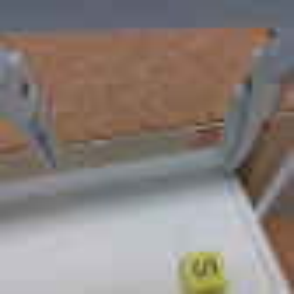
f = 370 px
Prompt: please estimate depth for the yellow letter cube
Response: 33.6 cm

